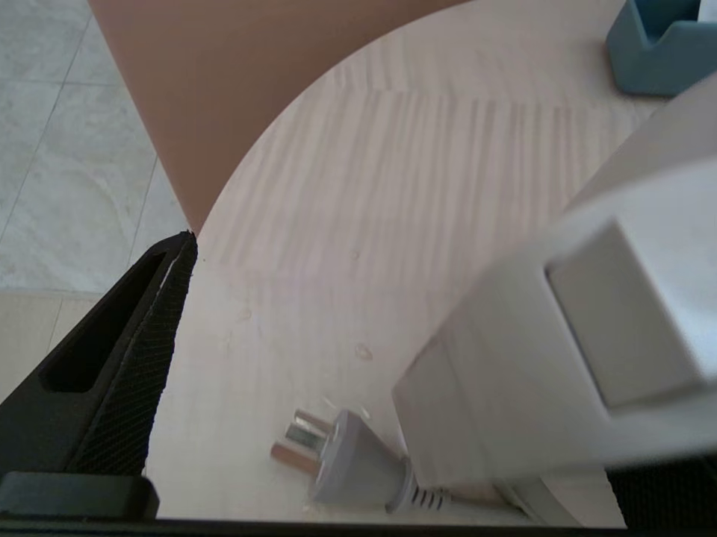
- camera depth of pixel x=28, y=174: 115.0cm.
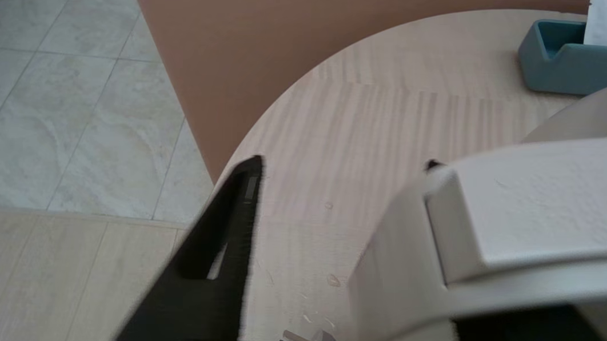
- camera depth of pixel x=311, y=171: 28.0cm.
